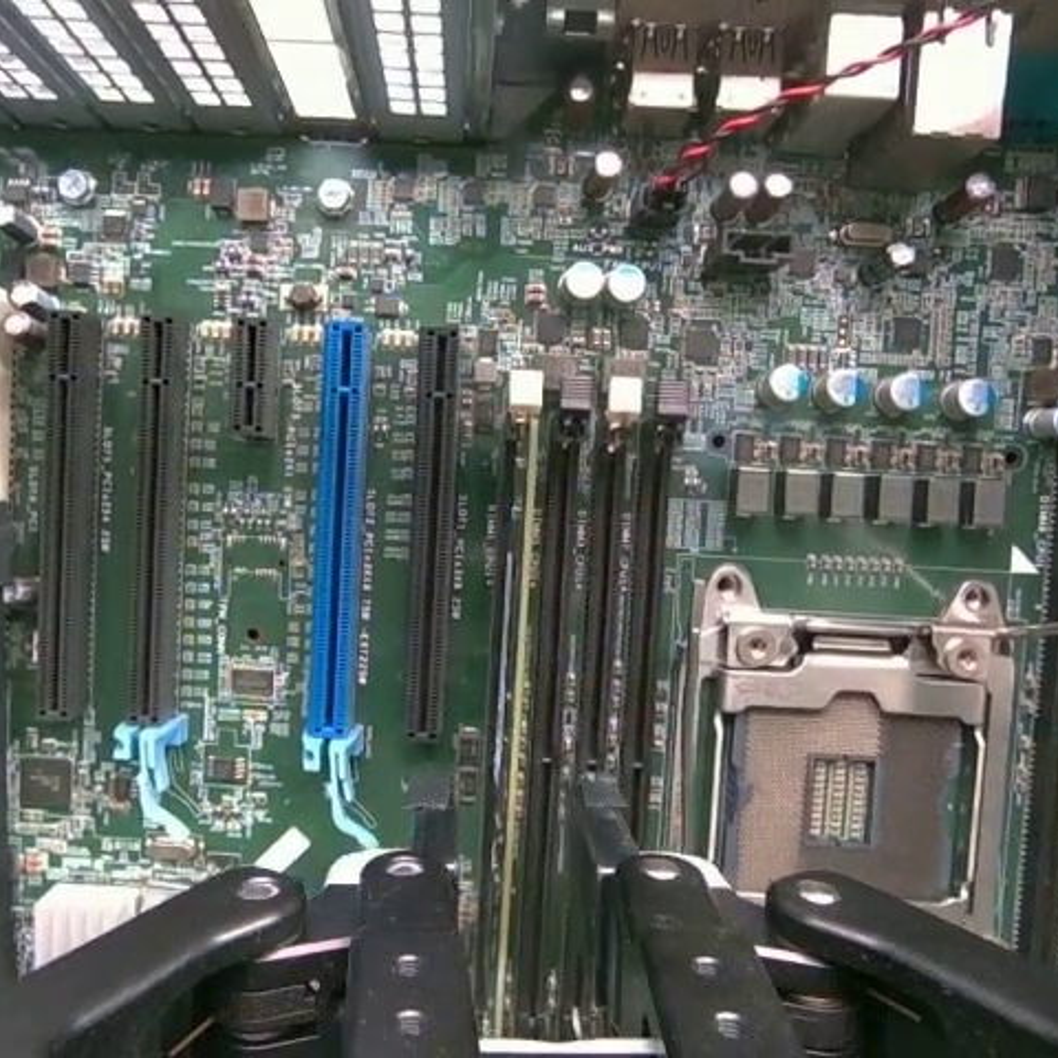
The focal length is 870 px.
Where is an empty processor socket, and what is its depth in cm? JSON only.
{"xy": [847, 761], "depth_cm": 19.5}
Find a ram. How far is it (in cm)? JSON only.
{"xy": [516, 728], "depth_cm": 19.5}
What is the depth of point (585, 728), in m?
0.195
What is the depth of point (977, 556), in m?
0.195
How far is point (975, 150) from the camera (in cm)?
16.9
